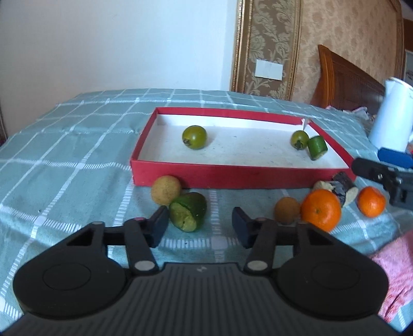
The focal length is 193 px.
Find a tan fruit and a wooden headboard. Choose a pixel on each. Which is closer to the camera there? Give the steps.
Tan fruit: pixel (166, 189), depth: about 17.2 cm
Wooden headboard: pixel (346, 80), depth: about 97.9 cm
Depths: 17.2 < 97.9
Answer: tan fruit
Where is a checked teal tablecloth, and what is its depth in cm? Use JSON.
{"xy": [64, 155], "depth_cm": 24.2}
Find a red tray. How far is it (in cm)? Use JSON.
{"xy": [222, 172], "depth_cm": 19.3}
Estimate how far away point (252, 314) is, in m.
0.04
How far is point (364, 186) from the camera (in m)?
0.23
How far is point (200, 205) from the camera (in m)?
0.16
